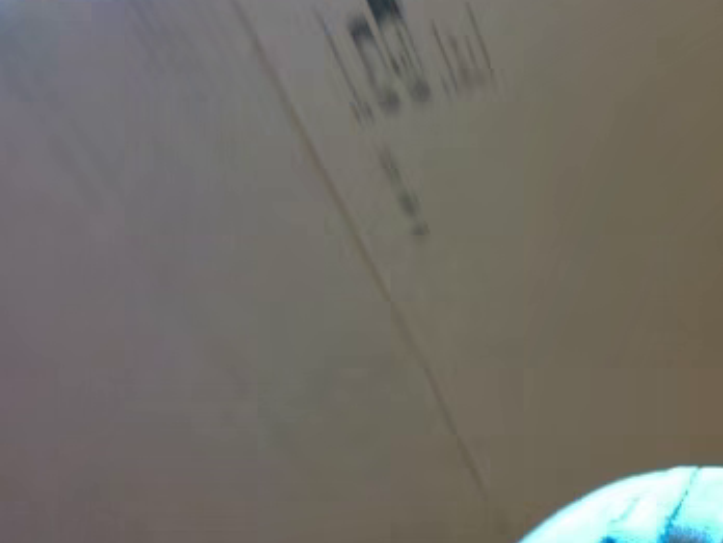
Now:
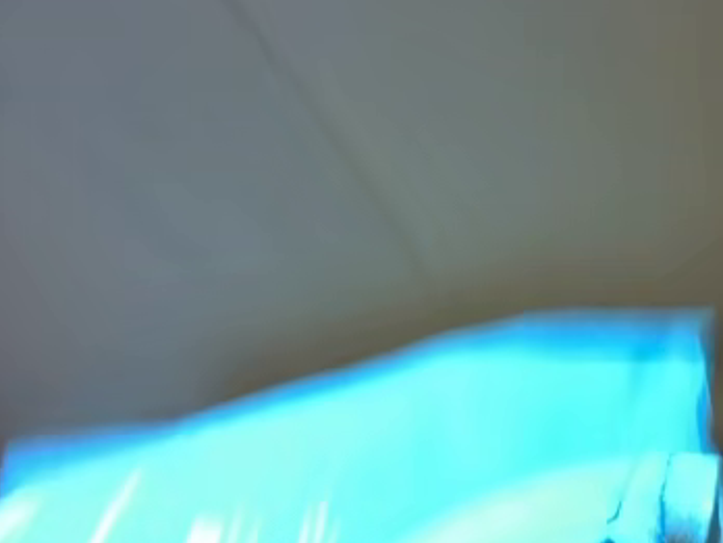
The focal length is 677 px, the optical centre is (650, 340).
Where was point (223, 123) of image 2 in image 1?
[366, 390]
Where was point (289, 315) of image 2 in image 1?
[372, 537]
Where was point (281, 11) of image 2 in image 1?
[422, 319]
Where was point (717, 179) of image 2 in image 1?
[694, 409]
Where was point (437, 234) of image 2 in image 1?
[496, 462]
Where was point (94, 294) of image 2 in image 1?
[228, 527]
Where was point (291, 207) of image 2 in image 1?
[397, 447]
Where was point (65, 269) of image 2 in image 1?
[215, 507]
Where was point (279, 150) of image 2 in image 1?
[399, 406]
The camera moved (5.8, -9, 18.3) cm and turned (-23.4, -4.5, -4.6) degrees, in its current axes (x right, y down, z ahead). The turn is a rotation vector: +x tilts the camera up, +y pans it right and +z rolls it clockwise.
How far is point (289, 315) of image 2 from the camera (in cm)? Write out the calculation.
Same point in image 1: (372, 537)
Lens distortion: small
Corrected for the turn = (372, 537) rotated by (23.4, 4.5, 4.6) degrees = (436, 234)
Disparity in x = 436 - 289 = 147 px
Pixels from centre = 436 - 650 = -214 px
Depth = (focal length * move right - pixels from centre * move ahead) / disparity = (677 * 5.8 - (-214) * 18.3) / 147 = (3926.6 - (-3916.2)) / 147 = 7842.8 / 147 = 53.4 cm
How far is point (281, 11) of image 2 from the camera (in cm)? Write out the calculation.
Same point in image 1: (422, 319)
Lens distortion: small
Corrected for the turn = (422, 319) rotated by (23.4, 4.5, 4.6) degrees = (474, 8)
Disparity in x = 474 - 281 = 193 px
Pixels from centre = 474 - 650 = -176 px
Depth = (focal length * move right - pixels from centre * move ahead) / disparity = (677 * 5.8 - (-176) * 18.3) / 193 = (3926.6 - (-3220.8)) / 193 = 7147.4 / 193 = 37.0 cm
